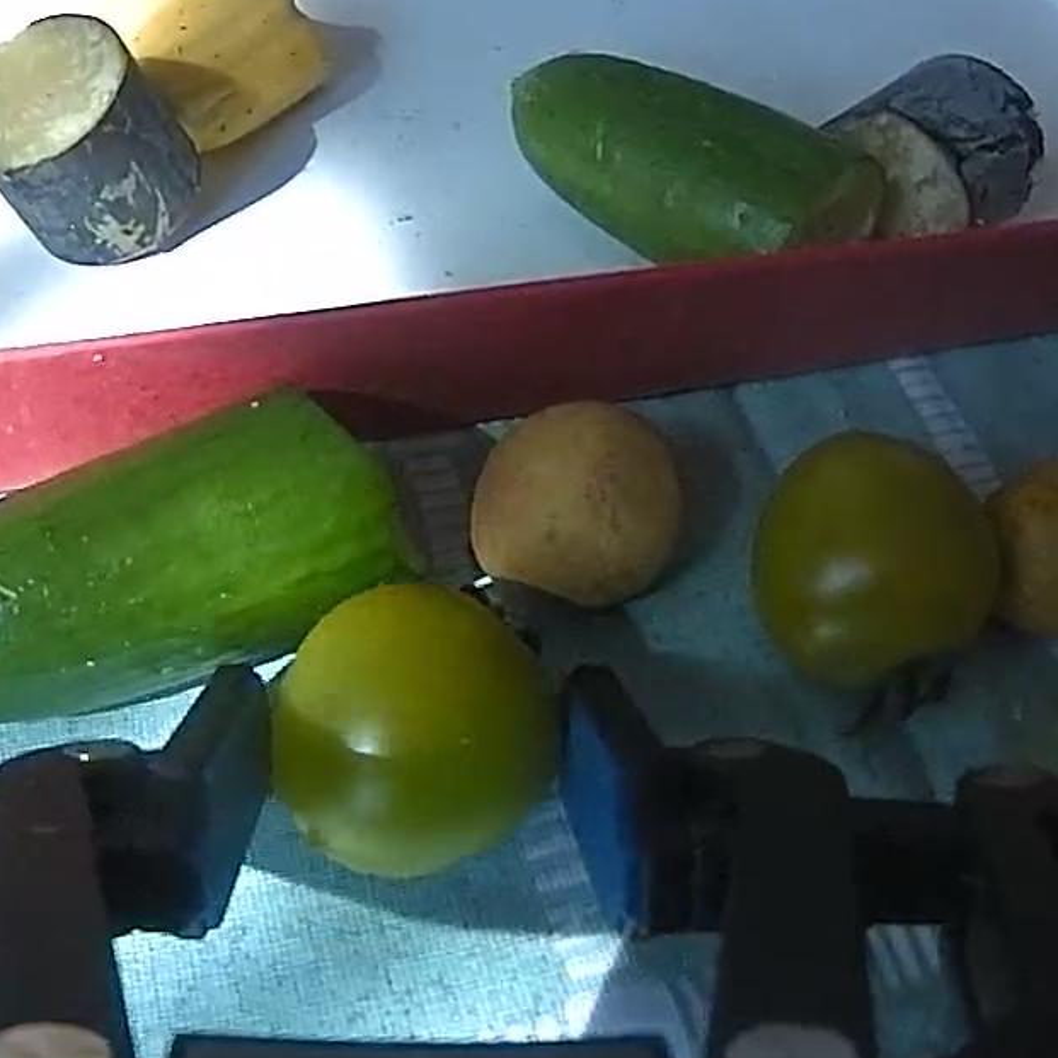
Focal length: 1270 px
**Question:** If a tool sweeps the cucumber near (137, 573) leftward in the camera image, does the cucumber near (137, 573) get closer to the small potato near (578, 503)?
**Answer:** no

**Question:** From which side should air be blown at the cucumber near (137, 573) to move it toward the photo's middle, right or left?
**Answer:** left

